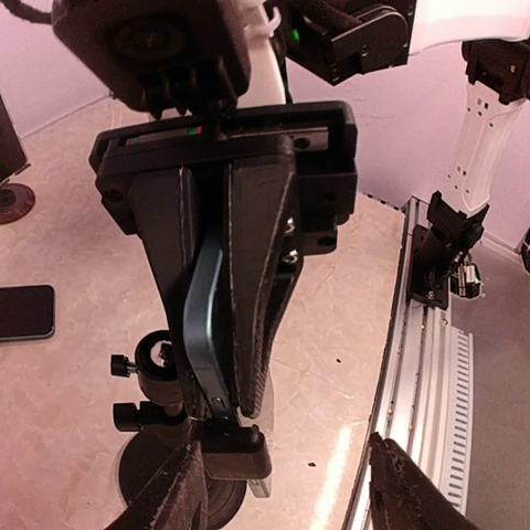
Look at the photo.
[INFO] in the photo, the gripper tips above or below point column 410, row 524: above
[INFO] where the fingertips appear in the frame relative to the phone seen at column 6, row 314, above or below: below
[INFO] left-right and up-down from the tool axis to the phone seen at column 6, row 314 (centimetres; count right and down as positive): [-30, 11]
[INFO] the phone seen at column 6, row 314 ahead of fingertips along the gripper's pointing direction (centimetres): 23
